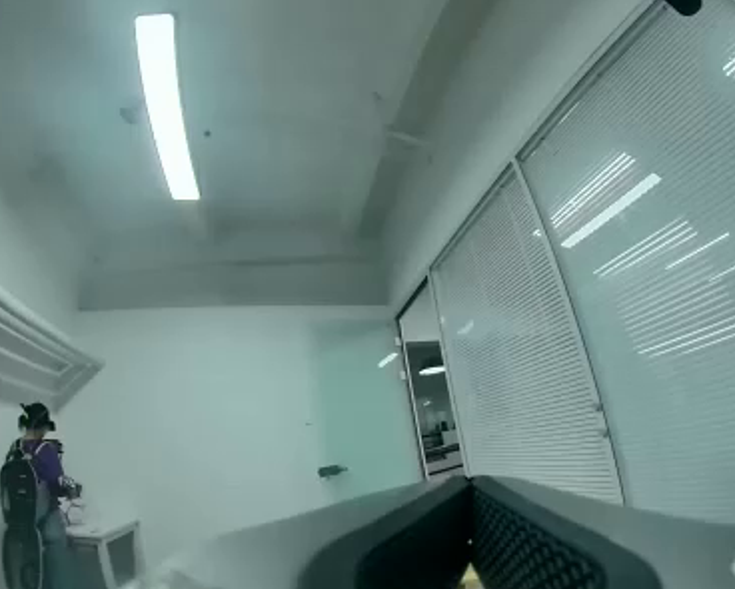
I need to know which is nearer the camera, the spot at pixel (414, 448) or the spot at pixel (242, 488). spot at pixel (242, 488)
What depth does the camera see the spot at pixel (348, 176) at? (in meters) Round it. 2.7
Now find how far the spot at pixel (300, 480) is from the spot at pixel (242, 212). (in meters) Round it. 2.4
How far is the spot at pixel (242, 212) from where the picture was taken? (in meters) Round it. 2.9
